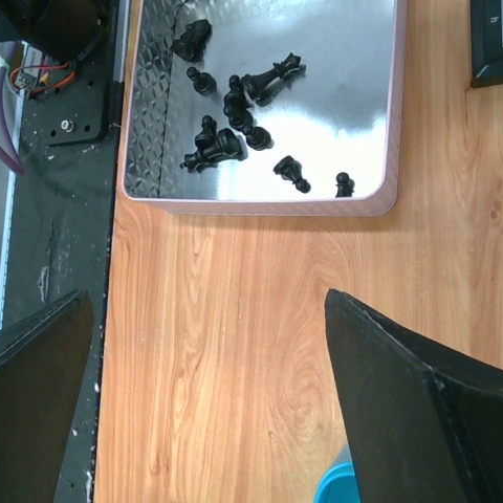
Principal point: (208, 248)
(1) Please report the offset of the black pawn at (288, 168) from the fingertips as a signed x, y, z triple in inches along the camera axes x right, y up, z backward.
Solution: [2.3, 2.8, -5.6]
